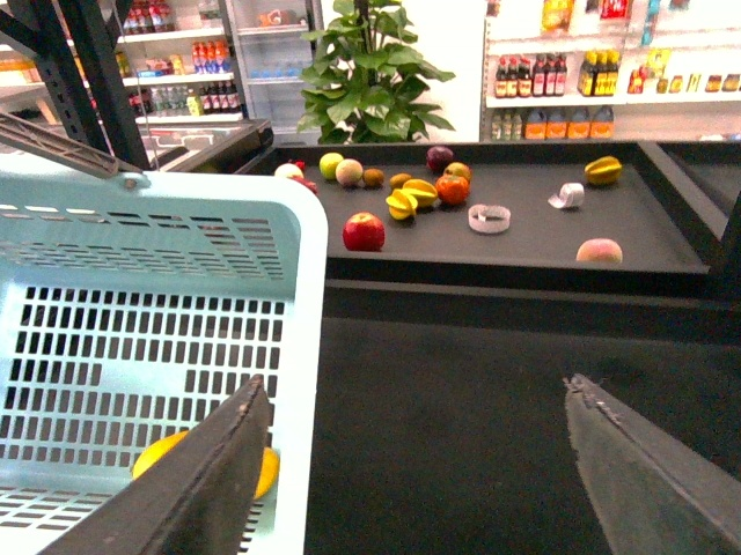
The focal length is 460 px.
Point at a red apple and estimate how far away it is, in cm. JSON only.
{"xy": [362, 231], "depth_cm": 104.2}
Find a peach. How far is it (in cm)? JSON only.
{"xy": [599, 250], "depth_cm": 89.2}
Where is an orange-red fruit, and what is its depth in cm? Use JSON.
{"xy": [453, 190], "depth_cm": 123.9}
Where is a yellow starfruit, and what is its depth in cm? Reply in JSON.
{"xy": [603, 170], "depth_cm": 125.2}
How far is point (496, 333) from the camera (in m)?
0.773
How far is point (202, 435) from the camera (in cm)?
7.9
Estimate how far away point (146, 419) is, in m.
0.468
